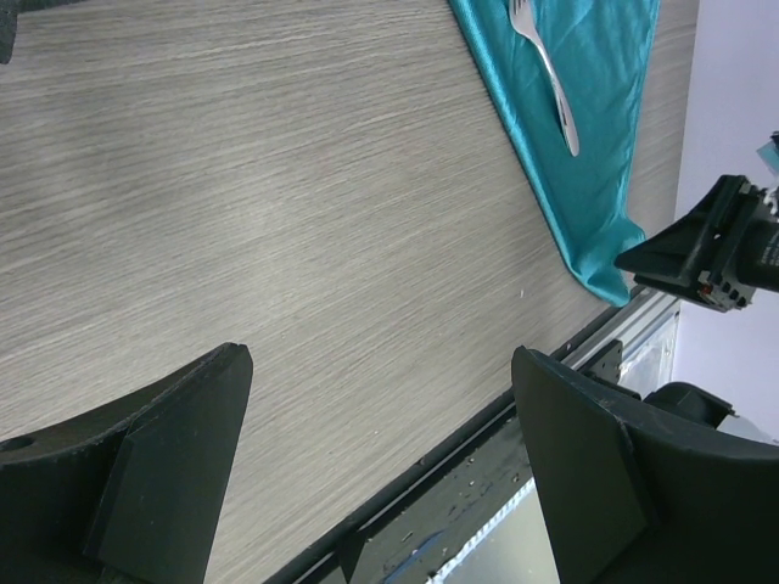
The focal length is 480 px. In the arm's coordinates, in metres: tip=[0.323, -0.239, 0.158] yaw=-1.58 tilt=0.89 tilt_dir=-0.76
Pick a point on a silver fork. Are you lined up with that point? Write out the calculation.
Silver fork: pixel (523, 23)
Where the gripper would land if lowered vertically: (209, 272)
Gap right in the picture ~ 0.249 m
Gap up in the picture ~ 0.157 m
Picture right, in the arm's axes = (cos(yaw), sin(yaw)) = (cos(-1.58), sin(-1.58)) = (-0.009, -1.000)
Picture up, in the arm's axes = (-sin(yaw), cos(yaw)) = (1.000, -0.009)
Move = gap right * picture right + gap up * picture up = 0.249 * (-0.009, -1.000) + 0.157 * (1.000, -0.009) = (0.155, -0.250) m
Target = tip + move = (0.323, -0.239) + (0.155, -0.250) = (0.478, -0.489) m
Length of the move = sqrt(0.155**2 + (-0.250)**2) = 0.294 m
Lined up (within 0.02 m)? 0.294 >= 0.02, so no
